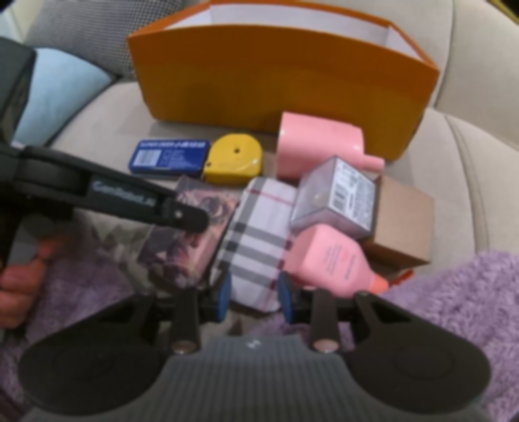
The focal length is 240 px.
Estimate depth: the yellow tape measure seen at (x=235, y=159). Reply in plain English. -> About 21 cm.
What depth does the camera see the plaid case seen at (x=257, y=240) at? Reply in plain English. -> Maybe 17 cm.
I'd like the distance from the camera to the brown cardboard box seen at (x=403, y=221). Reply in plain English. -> Roughly 15 cm from the viewpoint.
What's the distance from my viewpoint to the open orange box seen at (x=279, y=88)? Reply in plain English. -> Its depth is about 20 cm.
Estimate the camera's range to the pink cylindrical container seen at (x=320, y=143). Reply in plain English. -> 18 cm, roughly.
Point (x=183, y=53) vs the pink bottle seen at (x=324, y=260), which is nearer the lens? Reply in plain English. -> It looks like the pink bottle seen at (x=324, y=260) is nearer.
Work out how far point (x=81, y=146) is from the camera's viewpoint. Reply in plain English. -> I'd say 29 cm.
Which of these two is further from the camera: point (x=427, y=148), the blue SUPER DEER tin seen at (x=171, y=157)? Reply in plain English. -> Point (x=427, y=148) is farther.
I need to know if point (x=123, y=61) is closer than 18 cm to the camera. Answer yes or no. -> no
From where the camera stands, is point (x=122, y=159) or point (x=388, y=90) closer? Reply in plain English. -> Point (x=388, y=90) is in front.
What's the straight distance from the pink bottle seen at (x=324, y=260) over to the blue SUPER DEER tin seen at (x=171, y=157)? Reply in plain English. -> Around 17 cm.
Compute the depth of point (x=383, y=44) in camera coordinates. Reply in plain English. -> Roughly 27 cm.
